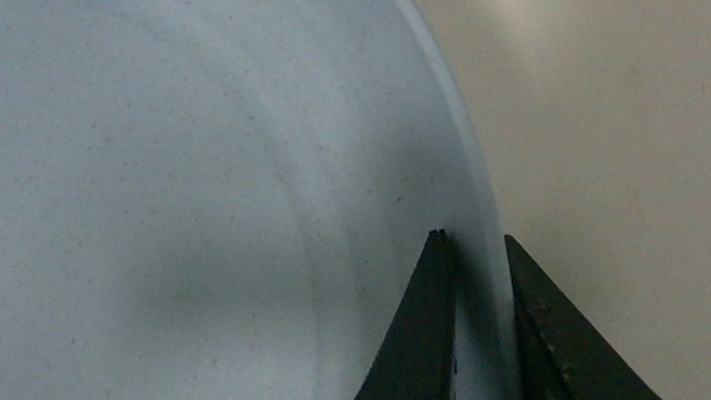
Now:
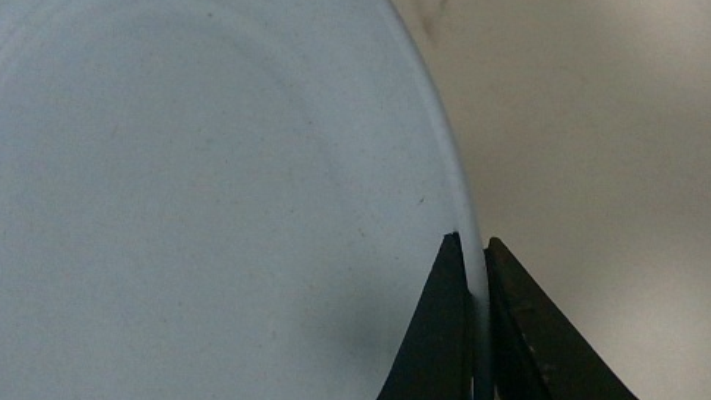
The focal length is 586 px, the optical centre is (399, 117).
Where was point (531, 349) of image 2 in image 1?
on the gripper
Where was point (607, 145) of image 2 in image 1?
out of view
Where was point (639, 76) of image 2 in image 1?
out of view
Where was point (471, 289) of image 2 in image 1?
on the gripper
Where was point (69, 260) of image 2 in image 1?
out of view
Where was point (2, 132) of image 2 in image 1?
out of view
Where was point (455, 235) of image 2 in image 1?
on the gripper
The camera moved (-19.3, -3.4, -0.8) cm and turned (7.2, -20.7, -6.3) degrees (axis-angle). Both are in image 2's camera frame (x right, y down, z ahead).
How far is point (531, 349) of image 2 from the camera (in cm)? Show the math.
Match in image 1: it moves with the camera, so can't triangulate
Depth ≈ 7.2 cm
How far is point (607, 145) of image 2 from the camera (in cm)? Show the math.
Match in image 1: out of view, so can't triangulate
Depth ≈ 20.0 cm
